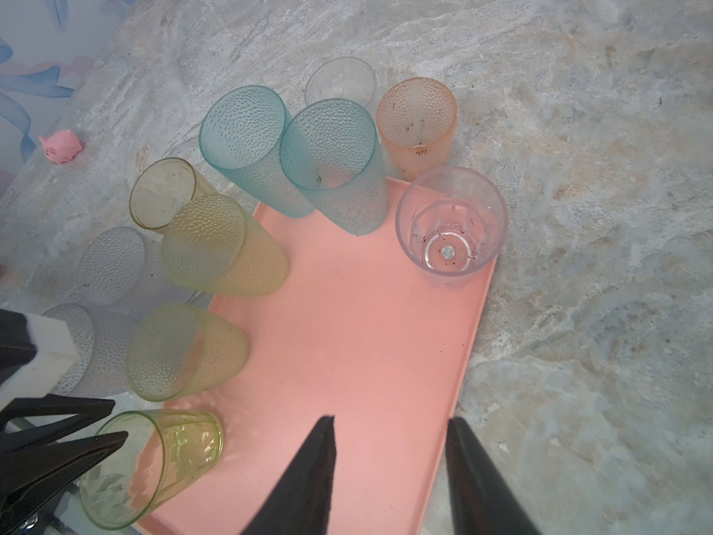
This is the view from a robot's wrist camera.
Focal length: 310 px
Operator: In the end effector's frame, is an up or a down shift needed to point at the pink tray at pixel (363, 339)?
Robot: down
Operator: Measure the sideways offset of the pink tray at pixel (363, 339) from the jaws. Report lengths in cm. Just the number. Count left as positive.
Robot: 2.4
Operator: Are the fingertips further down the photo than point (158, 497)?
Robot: no
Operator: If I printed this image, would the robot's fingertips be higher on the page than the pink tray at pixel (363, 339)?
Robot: no
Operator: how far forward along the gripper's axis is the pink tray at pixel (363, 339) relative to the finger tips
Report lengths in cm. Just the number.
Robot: 18.1
